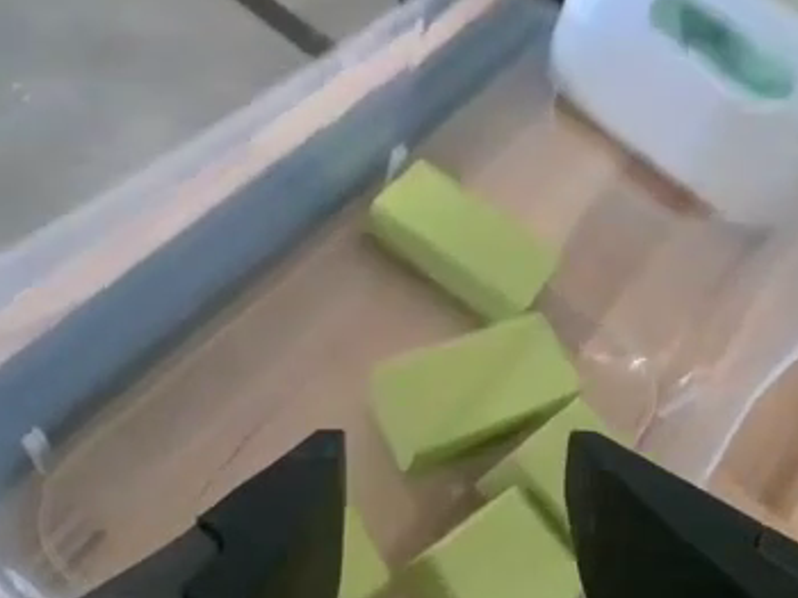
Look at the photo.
the yellow-green block @ (x=459, y=240) span (centimeters) = 6.0
camera depth of the yellow-green block @ (x=459, y=240) (centimeters) = 23.9
